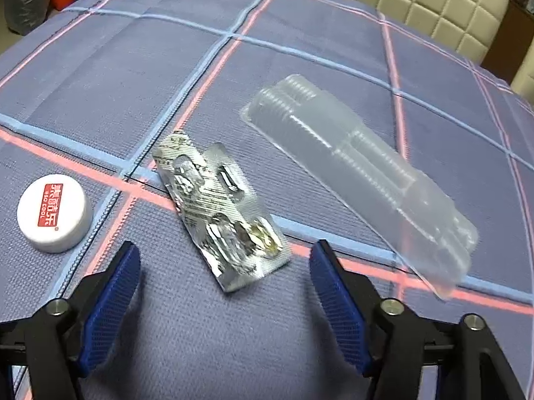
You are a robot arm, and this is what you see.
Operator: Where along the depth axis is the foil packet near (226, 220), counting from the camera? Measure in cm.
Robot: 12.0 cm
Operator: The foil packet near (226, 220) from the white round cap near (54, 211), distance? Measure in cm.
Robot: 8.2 cm
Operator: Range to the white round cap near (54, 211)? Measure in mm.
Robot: 127 mm
